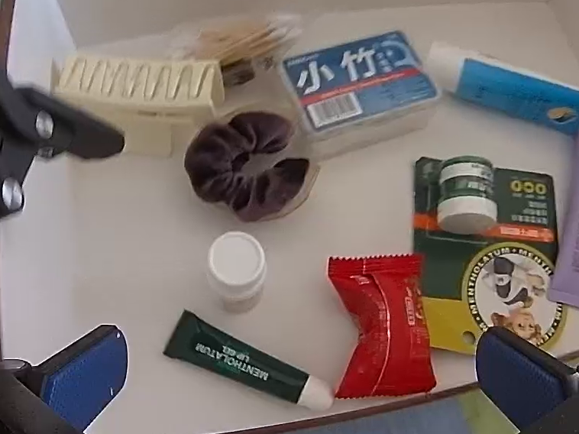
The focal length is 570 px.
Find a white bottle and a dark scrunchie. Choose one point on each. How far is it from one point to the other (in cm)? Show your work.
White bottle: pixel (235, 267), depth ≈ 23.9 cm
Dark scrunchie: pixel (238, 157), depth ≈ 27.3 cm
Difference across the image ≈ 4.8 cm
Depth difference = 27.3 - 23.9 = 3.4 cm
Straight-line distance = √(difference across the image² + depth difference²) = √(4.8² + 3.4²) = 5.9 cm
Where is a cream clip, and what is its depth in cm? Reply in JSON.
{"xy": [138, 91], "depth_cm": 27.8}
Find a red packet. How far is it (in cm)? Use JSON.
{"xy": [383, 324], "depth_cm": 24.9}
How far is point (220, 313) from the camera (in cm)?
27.6
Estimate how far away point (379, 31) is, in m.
0.355
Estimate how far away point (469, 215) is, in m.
0.278
